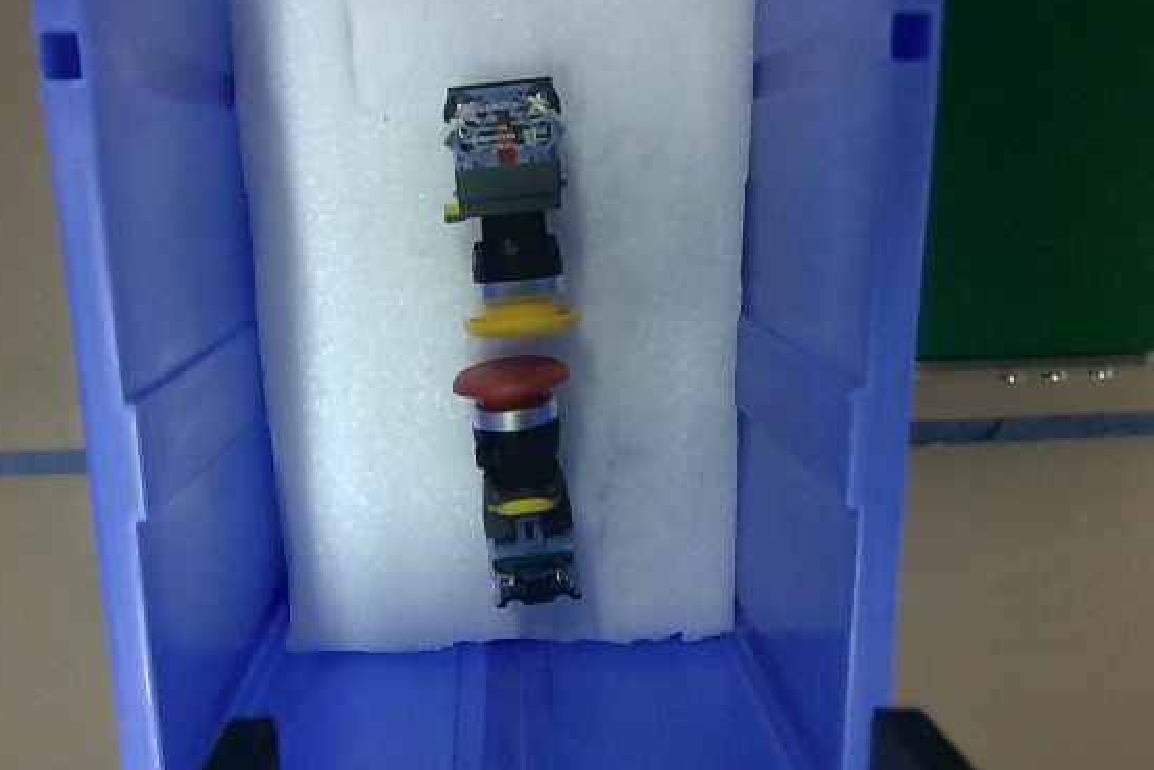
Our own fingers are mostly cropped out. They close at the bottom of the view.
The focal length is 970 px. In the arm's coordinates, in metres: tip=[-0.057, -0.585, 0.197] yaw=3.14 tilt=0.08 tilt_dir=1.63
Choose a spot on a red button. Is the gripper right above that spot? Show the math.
Red button: at (520, 483)
Spot straight below the gripper: (530, 477)
Offset right in the image ≈ -0.004 m
Offset up in the image ≈ -0.002 m
Image right, in the arm's axes = (cos(yaw), sin(yaw)) = (cos(3.14), sin(3.14)) = (-1.000, 0.002)
Image up, in the arm's axes = (-sin(yaw), cos(yaw)) = (-0.002, -1.000)
Move = offset right × image right + offset up × image up = -0.004 × (-1.000, 0.002) + (-0.002) × (-0.002, -1.000) = (0.004, 0.002) m
Goal = tip + move = (-0.057, -0.585) + (0.004, 0.002) = (-0.053, -0.583) m
Distance to move = √(0.004² + 0.002²) = 0.004 m
Lined up (within 0.02 m)? 0.004 < 0.02, so yes
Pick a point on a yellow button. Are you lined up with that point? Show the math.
Yellow button: at (508, 220)
Spot straight below the gripper: (530, 477)
Offset right in the image ≈ -0.006 m
Offset up in the image ≈ 0.082 m
Image right, in the arm's axes = (cos(yaw), sin(yaw)) = (cos(3.14), sin(3.14)) = (-1.000, 0.002)
Image up, in the arm's axes = (-sin(yaw), cos(yaw)) = (-0.002, -1.000)
Move = offset right × image right + offset up × image up = -0.006 × (-1.000, 0.002) + 0.082 × (-0.002, -1.000) = (0.006, -0.082) m
Goal = tip + move = (-0.057, -0.585) + (0.006, -0.082) = (-0.051, -0.667) m
Distance to move = √(0.006² + (-0.082)²) = 0.082 m
Lined up (within 0.02 m)? 0.082 ≥ 0.02, so no
